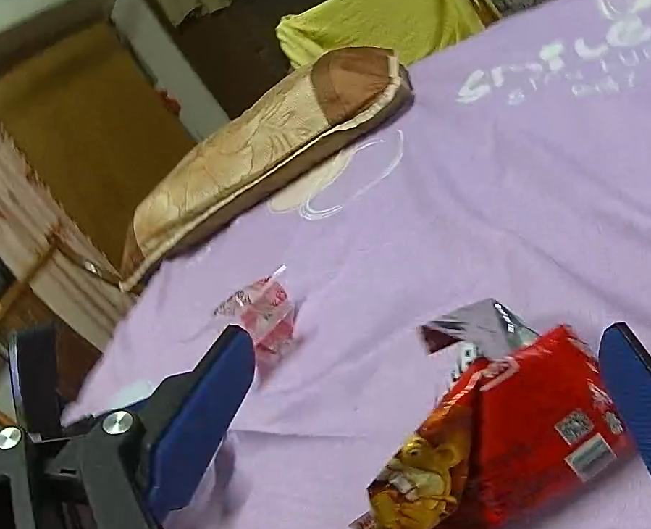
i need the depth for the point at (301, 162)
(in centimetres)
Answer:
60.6
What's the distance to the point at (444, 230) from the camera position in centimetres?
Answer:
30.8
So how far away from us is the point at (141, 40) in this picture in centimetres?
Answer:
231.8
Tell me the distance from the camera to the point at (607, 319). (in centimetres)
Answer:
16.9
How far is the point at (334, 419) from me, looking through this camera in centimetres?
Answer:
25.1
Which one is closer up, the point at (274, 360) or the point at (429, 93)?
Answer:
point at (274, 360)
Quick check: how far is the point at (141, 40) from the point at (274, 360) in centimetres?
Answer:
267.3
